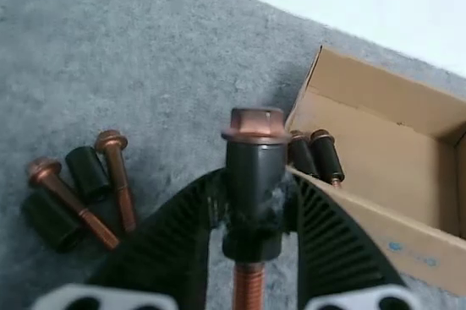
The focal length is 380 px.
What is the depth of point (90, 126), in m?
0.28
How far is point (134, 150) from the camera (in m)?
0.27
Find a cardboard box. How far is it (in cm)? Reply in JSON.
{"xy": [415, 145], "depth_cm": 34.0}
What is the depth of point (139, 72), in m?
0.33
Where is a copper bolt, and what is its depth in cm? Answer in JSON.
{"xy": [111, 141], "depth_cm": 25.6}
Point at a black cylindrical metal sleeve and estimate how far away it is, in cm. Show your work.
Position in the image: (90, 179)
Opposite edges: (78, 147), (98, 200)
Apparent size = √((98 - 78)² + (200 - 147)²) = 57 px
Actual size ≈ 3.7 cm
Depth = focal length · actual size / apparent size = 380 · 3.7 / 57 = 24.7 cm
